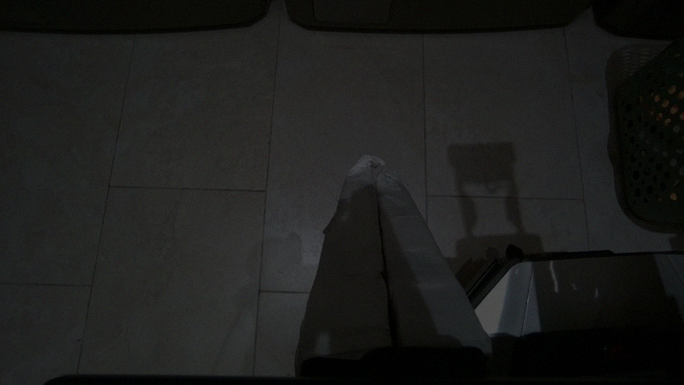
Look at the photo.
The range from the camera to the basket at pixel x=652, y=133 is 27.0 inches.
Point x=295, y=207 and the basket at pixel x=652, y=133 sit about 29.4 inches from each other.
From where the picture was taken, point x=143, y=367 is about 28.3 inches away.
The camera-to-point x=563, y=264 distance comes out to 19.0 inches.
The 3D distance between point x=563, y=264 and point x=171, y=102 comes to 33.7 inches.
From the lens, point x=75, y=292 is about 29.6 inches away.
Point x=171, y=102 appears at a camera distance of 32.7 inches.
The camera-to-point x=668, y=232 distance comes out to 29.5 inches.
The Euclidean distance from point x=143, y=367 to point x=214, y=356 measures 5.9 inches.
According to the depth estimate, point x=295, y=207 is 30.6 inches from the camera.
